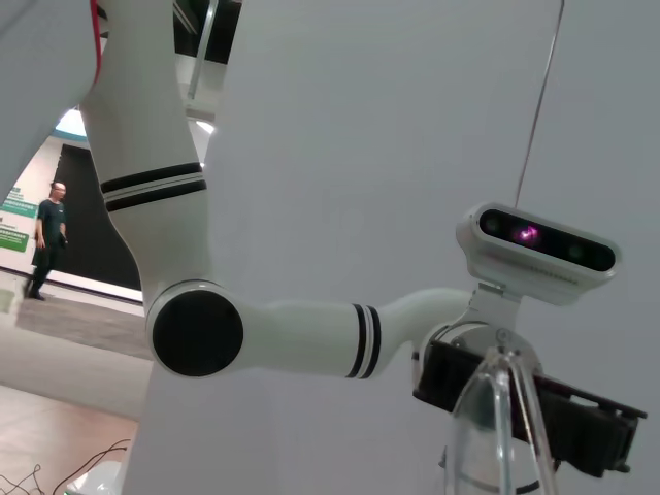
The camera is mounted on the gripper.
In three-dimensional space, how far apart are pixel (x=539, y=149) and pixel (x=373, y=72)? Round it.
=> 9 inches.
I want to know how far pixel (x=347, y=300) is from pixel (x=40, y=367). Round it.
=> 113 inches.
Check which of pixel (x=76, y=296) and pixel (x=347, y=300) is farther from the camera.
=> Pixel (x=76, y=296).
what depth is pixel (x=539, y=149) at
Round it.
=> 29 inches.
